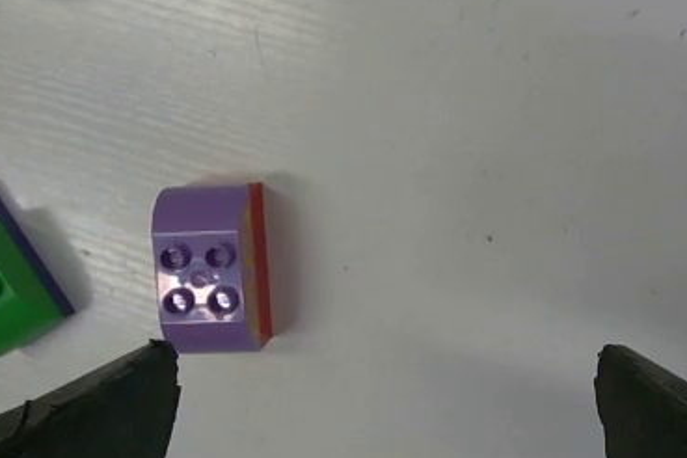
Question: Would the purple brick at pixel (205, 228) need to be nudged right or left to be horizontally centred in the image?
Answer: Right.

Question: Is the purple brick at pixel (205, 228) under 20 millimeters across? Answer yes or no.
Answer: No.

